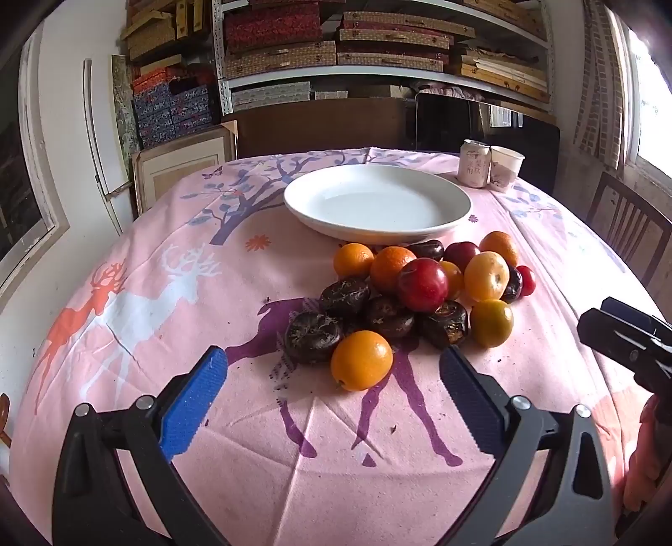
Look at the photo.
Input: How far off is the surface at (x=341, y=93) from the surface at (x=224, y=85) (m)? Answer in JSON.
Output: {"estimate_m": 0.586}
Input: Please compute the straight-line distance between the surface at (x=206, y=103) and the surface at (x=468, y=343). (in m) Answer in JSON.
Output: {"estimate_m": 1.489}
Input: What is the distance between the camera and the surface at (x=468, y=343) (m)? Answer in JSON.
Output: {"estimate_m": 0.178}
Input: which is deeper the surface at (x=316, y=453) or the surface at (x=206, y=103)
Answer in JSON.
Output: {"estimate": "surface at (x=206, y=103)"}
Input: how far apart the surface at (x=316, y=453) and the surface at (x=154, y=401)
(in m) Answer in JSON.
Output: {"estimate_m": 0.101}
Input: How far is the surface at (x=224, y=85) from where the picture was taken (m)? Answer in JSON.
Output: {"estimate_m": 0.927}
